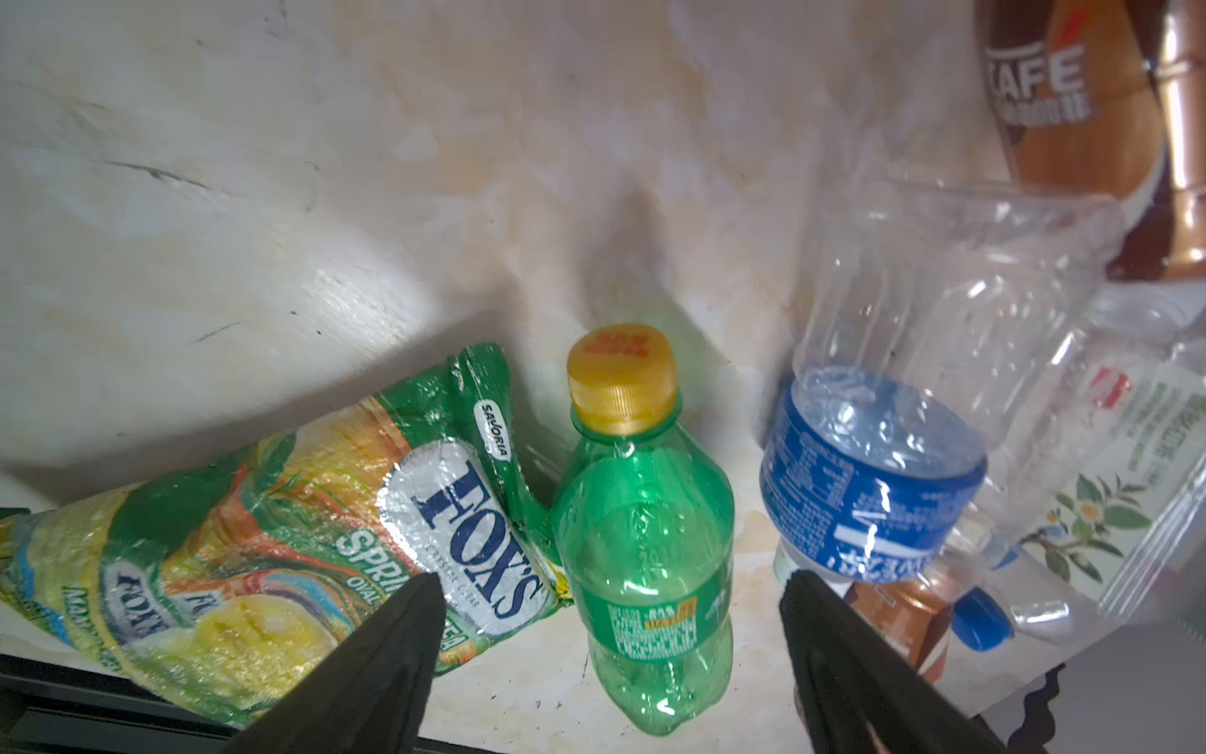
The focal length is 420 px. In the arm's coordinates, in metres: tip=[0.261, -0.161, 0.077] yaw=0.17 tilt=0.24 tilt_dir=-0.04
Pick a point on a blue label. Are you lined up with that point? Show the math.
Blue label: at (869, 522)
Going straight down, the gripper lands at: (577, 481)
Gap right in the image ≈ 0.092 m
Gap up in the image ≈ -0.020 m
Image right, in the arm's axes = (cos(yaw), sin(yaw)) = (cos(0.17), sin(0.17)) = (0.986, 0.169)
Image up, in the arm's axes = (-sin(yaw), cos(yaw)) = (-0.169, 0.986)
Move = gap right × image right + gap up × image up = 0.092 × (0.986, 0.169) + (-0.020) × (-0.169, 0.986) = (0.094, -0.004) m
Goal = tip + move = (0.261, -0.161) + (0.094, -0.004) = (0.355, -0.165) m
Length of the move = √(0.094² + (-0.004)²) = 0.094 m
Lined up (within 0.02 m)? 0.094 ≥ 0.02, so no
